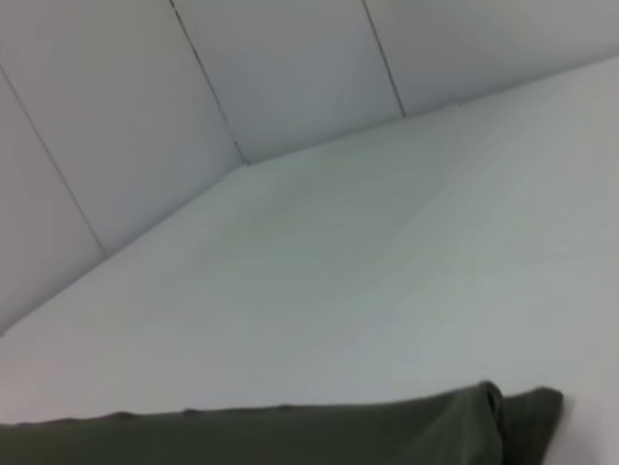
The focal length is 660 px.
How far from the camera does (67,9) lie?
1.100 metres

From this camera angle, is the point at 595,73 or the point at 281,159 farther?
the point at 281,159

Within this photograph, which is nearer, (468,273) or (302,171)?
(468,273)

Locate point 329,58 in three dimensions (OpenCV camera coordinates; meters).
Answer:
(0.034, -0.292, 1.125)

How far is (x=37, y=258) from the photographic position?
1.005 metres

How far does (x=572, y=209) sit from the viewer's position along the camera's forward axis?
1.729 ft

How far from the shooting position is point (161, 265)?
90.7 centimetres

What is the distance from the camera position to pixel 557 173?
614 millimetres

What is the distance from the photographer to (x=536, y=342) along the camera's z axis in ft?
1.254

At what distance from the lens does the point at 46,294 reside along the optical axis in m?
1.005

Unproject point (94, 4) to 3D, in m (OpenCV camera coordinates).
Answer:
(-0.361, -0.382, 1.140)

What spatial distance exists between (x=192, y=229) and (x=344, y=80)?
36.1 cm

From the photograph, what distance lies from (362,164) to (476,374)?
1.968 ft

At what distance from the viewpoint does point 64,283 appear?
103.0 centimetres

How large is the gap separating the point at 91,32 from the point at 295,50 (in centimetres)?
33.9

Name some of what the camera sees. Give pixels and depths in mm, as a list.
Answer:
- desk (426,253): 567 mm
- shirt (295,453): 379 mm
- panelled wall (284,45): 1163 mm

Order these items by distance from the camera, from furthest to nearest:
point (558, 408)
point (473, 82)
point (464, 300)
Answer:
1. point (473, 82)
2. point (464, 300)
3. point (558, 408)

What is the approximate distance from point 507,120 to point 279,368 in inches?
20.18
